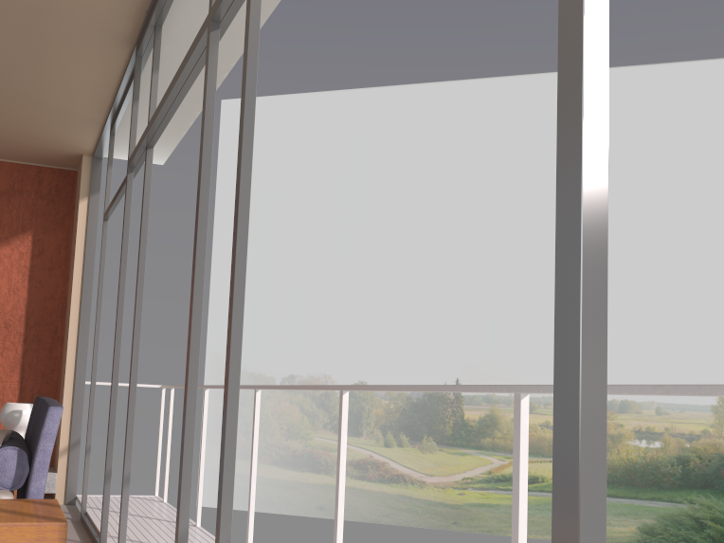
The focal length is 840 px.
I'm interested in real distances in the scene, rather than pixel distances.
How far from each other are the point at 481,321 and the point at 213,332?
26.9 ft

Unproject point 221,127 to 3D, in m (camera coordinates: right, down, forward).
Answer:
(-4.47, -4.57, 26.66)

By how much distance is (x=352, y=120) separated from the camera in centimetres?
2543

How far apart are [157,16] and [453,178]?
20.0 metres

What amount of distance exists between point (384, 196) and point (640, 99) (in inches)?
291

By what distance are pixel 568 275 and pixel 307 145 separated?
25.1 meters

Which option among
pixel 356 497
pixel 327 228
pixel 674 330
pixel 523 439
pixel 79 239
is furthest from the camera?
pixel 327 228

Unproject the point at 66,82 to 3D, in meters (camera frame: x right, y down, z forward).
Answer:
(-2.09, -1.33, 5.89)

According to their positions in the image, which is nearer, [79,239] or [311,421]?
[79,239]

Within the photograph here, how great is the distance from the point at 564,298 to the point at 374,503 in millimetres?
23329

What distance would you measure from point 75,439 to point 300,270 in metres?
17.9

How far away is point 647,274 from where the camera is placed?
2238cm

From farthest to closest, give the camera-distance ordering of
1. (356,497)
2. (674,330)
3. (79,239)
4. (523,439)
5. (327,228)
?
(327,228) → (356,497) → (674,330) → (79,239) → (523,439)

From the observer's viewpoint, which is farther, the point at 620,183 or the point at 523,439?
the point at 620,183

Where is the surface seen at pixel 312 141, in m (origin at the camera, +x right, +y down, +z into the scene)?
(-1.52, -3.95, 25.68)

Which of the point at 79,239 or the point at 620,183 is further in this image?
the point at 620,183

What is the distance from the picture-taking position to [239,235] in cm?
258

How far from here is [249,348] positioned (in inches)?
992

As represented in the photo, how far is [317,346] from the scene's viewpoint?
24602 mm

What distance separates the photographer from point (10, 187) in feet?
25.9

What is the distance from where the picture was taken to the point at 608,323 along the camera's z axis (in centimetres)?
2245

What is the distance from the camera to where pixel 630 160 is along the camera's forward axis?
2297 cm

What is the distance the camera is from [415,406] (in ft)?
77.1
